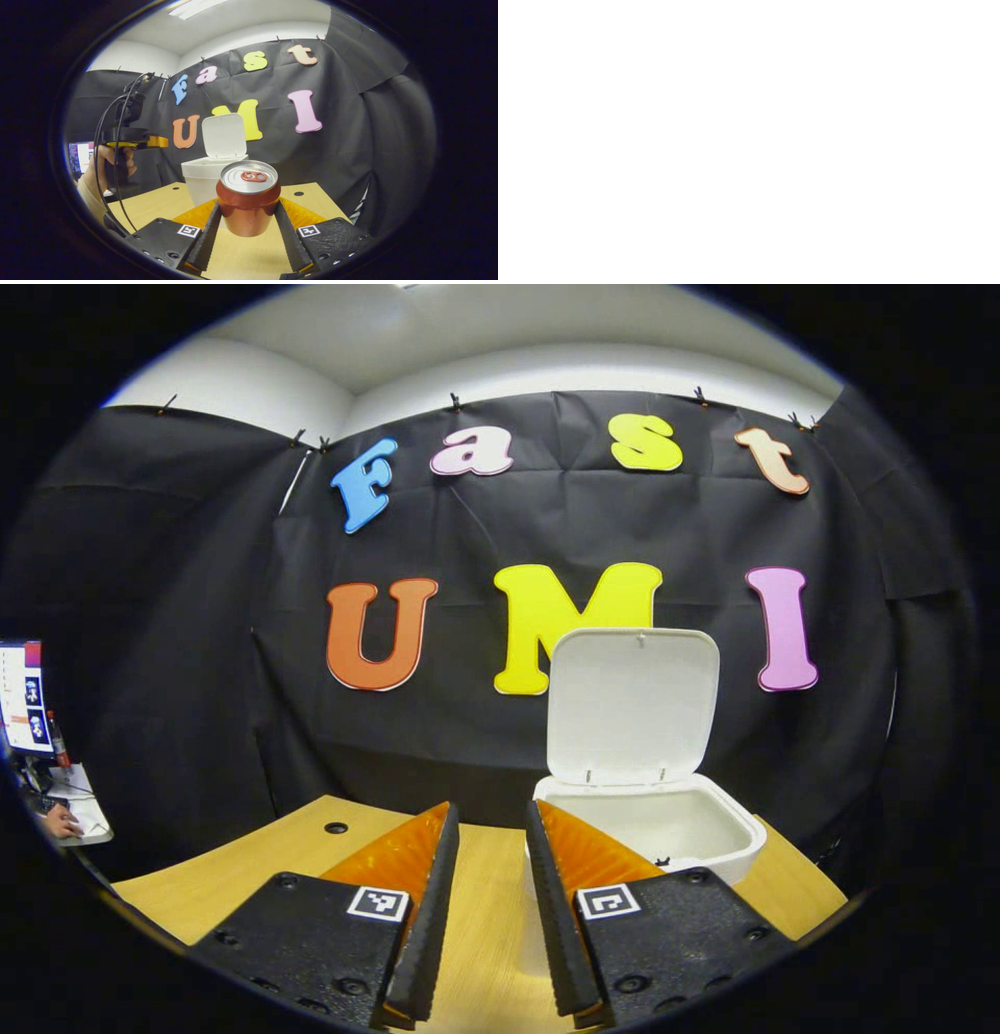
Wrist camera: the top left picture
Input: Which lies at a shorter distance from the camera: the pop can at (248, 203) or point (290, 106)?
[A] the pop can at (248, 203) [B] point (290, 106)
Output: A
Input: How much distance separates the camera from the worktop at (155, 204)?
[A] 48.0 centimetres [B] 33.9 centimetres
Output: A
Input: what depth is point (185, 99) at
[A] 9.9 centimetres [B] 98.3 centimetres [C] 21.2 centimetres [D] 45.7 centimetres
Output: B
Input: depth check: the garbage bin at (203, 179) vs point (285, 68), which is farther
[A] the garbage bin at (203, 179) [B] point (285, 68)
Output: B
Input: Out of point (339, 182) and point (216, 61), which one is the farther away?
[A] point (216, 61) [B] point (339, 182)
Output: A
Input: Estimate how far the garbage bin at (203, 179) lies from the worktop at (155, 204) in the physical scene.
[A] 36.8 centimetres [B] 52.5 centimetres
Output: B
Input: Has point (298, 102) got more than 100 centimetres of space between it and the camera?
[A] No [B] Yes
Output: A
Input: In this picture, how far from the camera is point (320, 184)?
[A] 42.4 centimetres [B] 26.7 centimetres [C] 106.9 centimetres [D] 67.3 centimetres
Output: D
